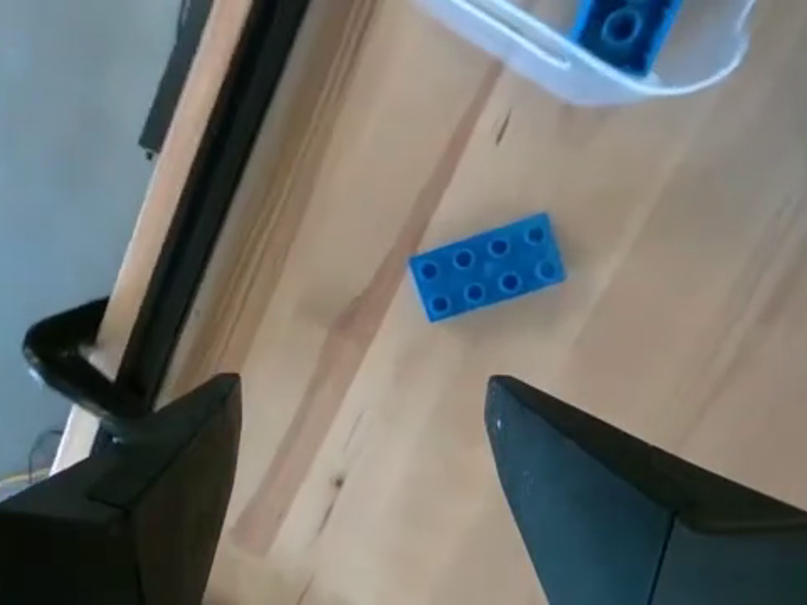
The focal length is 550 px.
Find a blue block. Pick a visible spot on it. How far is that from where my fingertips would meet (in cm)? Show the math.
Where the fingertips would meet: pixel (375, 402), depth ≈ 11.0 cm
Blue block: pixel (498, 266), depth ≈ 24.6 cm
Forward = object depth − fingertip depth = 24.6 − 11.0 = 13.6 cm
Right of the fingertips ≈ 6.8 cm
Down from the fingertips ≈ -3.8 cm
Total distance = √(forward² + right² + down²) = √(13.6² + 6.8² + (-3.8)²) = 15.7 cm
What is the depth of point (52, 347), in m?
0.30
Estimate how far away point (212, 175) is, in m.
0.27
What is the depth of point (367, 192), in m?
0.27
